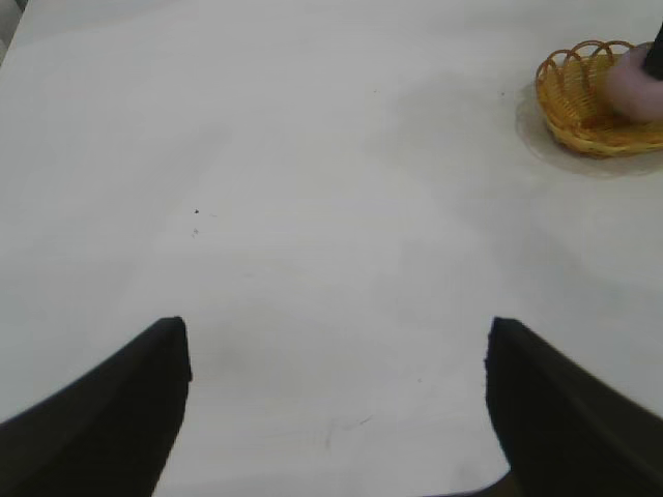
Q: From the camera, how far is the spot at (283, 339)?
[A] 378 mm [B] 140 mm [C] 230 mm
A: [A]
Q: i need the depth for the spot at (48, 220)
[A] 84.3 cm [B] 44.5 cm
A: [B]
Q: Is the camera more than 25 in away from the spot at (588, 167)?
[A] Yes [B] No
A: [B]
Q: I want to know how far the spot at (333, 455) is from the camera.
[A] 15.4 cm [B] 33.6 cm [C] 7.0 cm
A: [B]
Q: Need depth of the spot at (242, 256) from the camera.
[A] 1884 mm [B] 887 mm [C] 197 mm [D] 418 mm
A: [D]
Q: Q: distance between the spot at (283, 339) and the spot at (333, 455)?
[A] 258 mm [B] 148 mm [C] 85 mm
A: [C]
